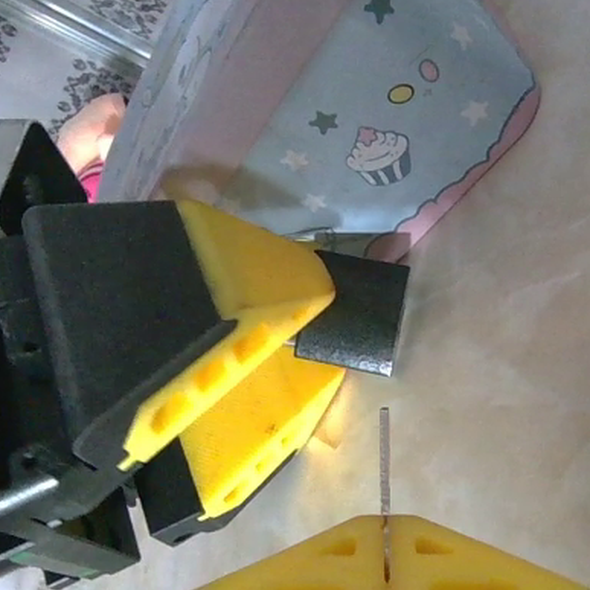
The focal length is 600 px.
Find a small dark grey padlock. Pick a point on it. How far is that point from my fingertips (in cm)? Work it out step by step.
Where the fingertips would meet: at (388, 541), depth ≈ 9.4 cm
Small dark grey padlock: at (357, 313), depth ≈ 16.0 cm
Ahead = object depth - fingertip depth = 16.0 - 9.4 = 6.6 cm
Right of the fingertips ≈ -0.8 cm
Down from the fingertips ≈ -3.6 cm
Total distance = √(ahead² + right² + down²) = √(6.6² + (-0.8)² + (-3.6)²) = 7.6 cm
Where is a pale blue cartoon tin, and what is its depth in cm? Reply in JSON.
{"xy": [349, 87], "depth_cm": 13.5}
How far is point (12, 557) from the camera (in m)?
0.129
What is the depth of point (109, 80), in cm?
74.9
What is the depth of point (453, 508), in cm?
13.9
